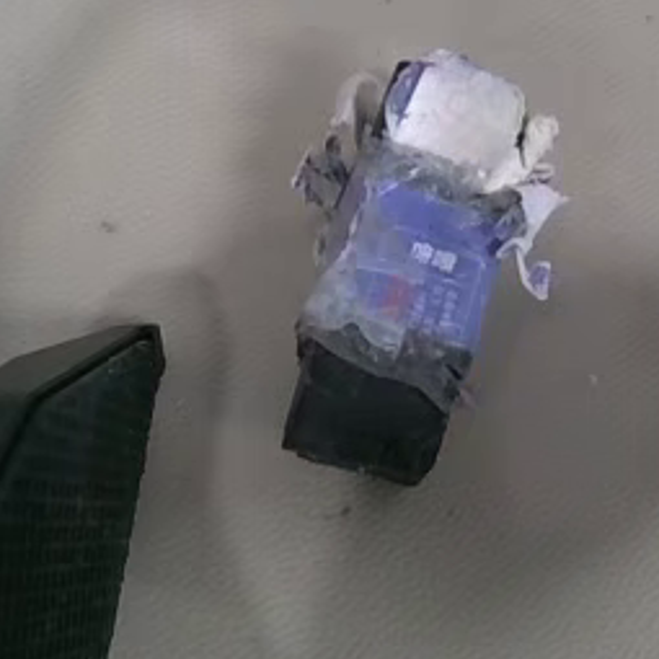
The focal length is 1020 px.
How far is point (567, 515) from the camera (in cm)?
10.9
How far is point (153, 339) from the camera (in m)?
0.101
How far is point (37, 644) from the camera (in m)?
0.071
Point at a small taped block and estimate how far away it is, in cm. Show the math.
Position in the image: (409, 275)
Opposite edges: (375, 476), (454, 55)
Span in pixels = √((454 − 375)² + (476 − 55)²) = 428 px
Real span ≈ 4.4 cm
Distance from the camera = focal length × real span / span in pixels = 1020 × 4.4 / 428 = 10.5 cm
